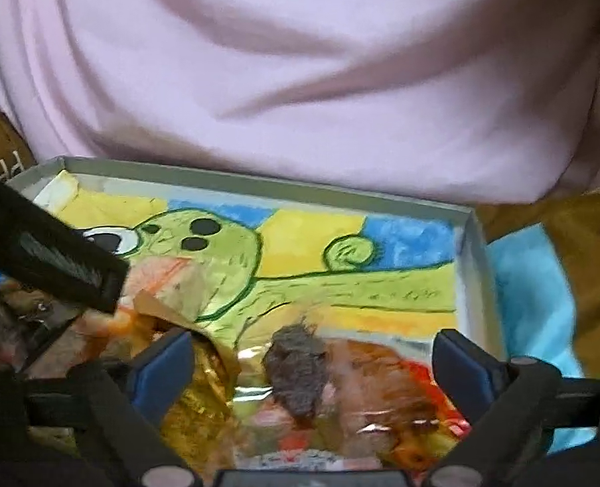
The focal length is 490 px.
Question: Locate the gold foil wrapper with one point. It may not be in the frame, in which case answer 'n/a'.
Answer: <204, 395>

